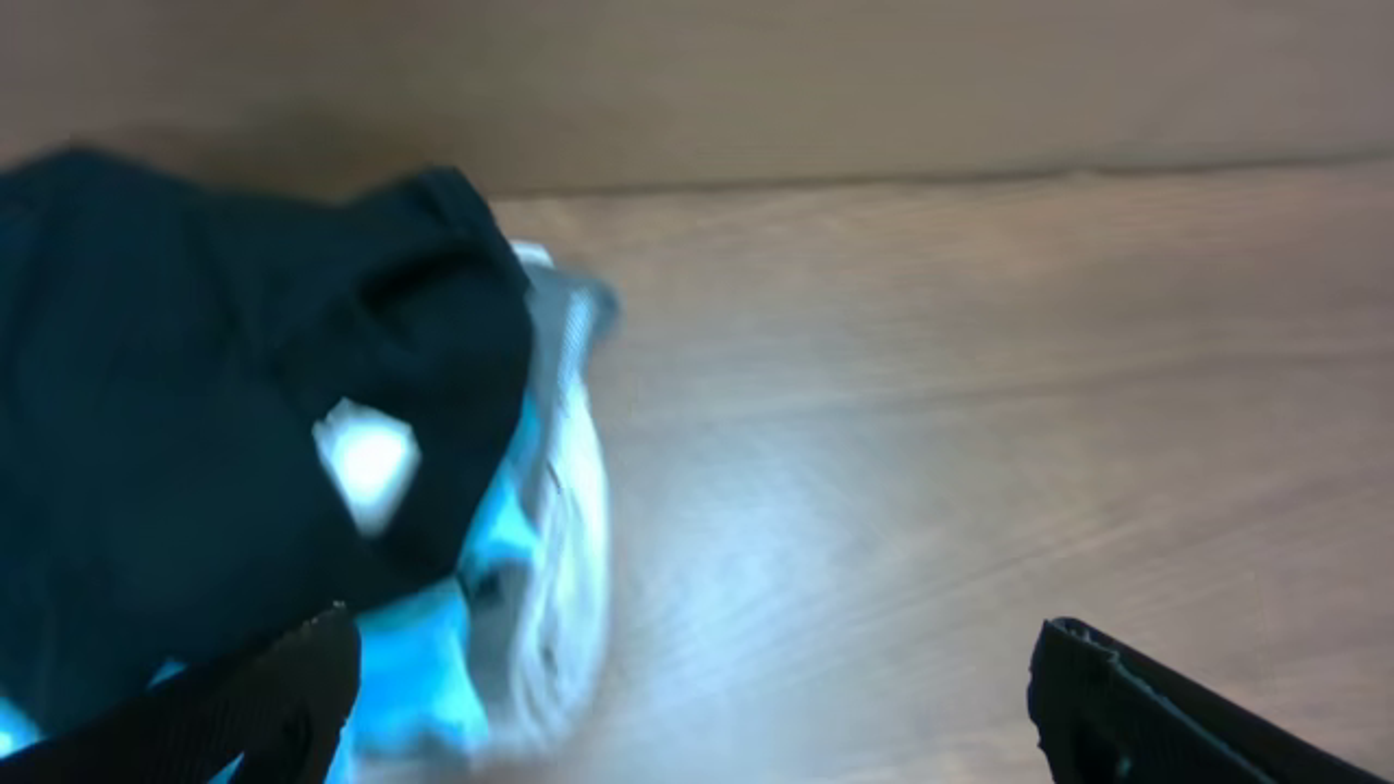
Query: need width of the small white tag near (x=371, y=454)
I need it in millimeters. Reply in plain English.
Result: It measures about 27 mm.
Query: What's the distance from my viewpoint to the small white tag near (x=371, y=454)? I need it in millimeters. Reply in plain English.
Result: 222 mm, roughly.
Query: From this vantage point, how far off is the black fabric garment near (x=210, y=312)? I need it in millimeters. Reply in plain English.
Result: 200 mm or so.
